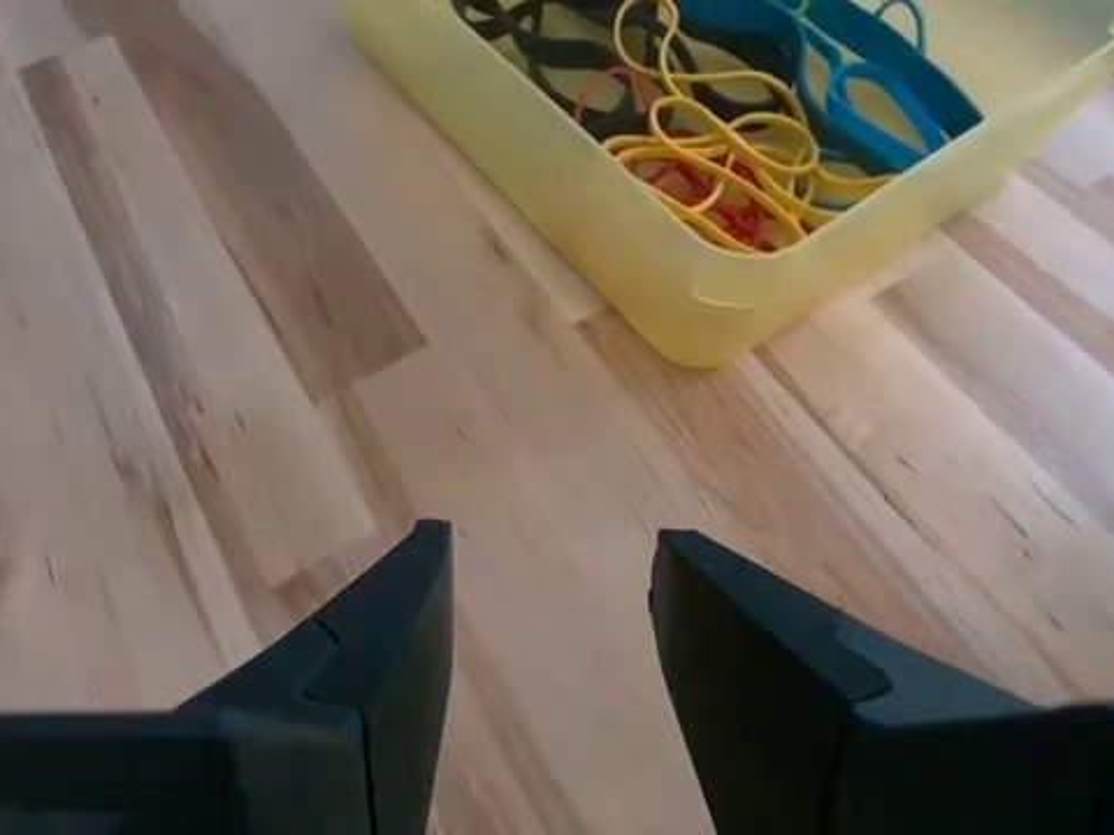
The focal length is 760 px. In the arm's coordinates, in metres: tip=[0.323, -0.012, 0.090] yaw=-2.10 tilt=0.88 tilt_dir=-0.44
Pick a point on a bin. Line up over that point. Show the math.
Bin: pixel (753, 140)
Going straight down, the gripper lands at: (570, 688)
Offset right in the picture ≈ 0.077 m
Offset up in the picture ≈ 0.192 m
Picture right, in the arm's axes = (cos(yaw), sin(yaw)) = (cos(-2.10), sin(-2.10)) = (-0.505, -0.863)
Picture up, in the arm's axes = (-sin(yaw), cos(yaw)) = (0.863, -0.505)
Move = offset right × picture right + offset up × picture up = 0.077 × (-0.505, -0.863) + 0.192 × (0.863, -0.505) = (0.127, -0.163) m
Target = tip + move = (0.323, -0.012) + (0.127, -0.163) = (0.450, -0.175) m
Distance to move = √(0.127² + (-0.163)²) = 0.207 m
Lined up before moving (within 0.02 m)? 0.207 ≥ 0.02, so no
